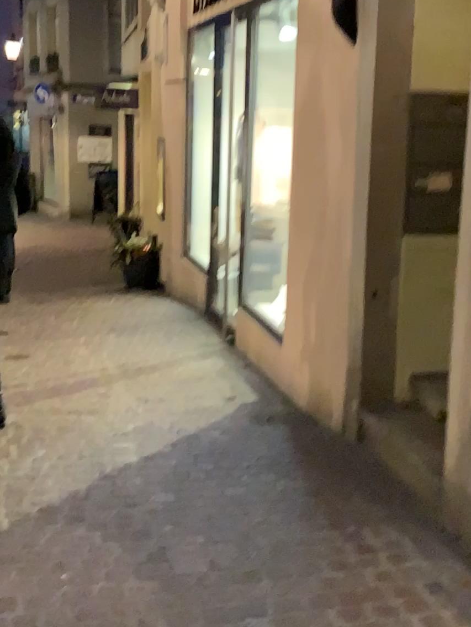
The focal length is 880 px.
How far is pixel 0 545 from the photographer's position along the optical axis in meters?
3.12

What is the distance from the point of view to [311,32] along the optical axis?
4.56m

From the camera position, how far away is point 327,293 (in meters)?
4.54

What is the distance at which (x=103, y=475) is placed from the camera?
3777mm

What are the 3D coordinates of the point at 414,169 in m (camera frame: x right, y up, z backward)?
(0.84, 0.68, -4.07)

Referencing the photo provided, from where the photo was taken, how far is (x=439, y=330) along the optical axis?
4.17m

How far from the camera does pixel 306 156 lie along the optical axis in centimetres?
474

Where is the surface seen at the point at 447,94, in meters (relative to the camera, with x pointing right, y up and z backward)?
(0.96, 0.99, -3.90)

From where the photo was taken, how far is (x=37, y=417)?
4.60m

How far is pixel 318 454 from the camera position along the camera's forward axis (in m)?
4.04

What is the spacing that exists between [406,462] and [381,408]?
66 centimetres

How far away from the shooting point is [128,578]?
286 cm

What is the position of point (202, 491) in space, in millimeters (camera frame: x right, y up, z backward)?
(-129, -718, -3576)
